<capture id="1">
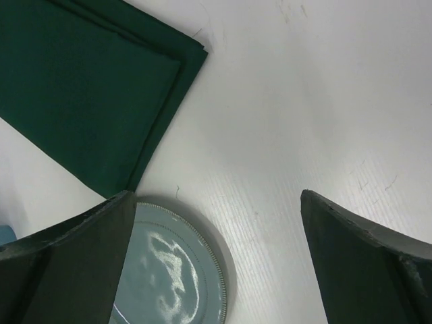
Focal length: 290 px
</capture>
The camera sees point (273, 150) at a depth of 0.33 m.
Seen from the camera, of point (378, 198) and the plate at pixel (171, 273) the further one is the plate at pixel (171, 273).
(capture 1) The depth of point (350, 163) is 0.30 m.
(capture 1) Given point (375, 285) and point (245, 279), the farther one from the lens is point (245, 279).
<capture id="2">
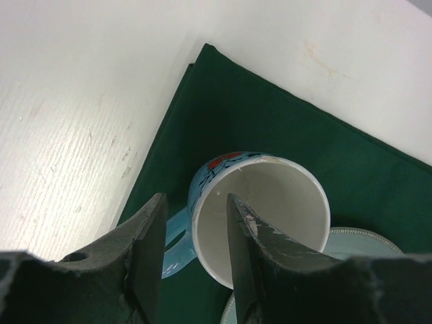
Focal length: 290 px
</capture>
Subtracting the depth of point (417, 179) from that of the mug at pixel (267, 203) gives -0.09 m.
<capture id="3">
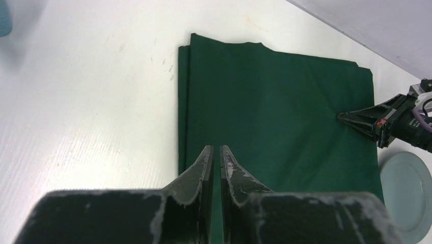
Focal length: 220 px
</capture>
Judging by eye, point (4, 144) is 0.28 m from the camera.
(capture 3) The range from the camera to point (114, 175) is 0.32 m.
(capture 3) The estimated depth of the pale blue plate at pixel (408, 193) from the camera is 0.55 m.
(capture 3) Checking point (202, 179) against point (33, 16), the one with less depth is point (202, 179).
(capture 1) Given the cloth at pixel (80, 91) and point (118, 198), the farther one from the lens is the cloth at pixel (80, 91).
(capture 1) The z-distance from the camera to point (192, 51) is 0.34 m.
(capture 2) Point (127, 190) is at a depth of 0.25 m.
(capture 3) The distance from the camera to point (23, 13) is 0.30 m.
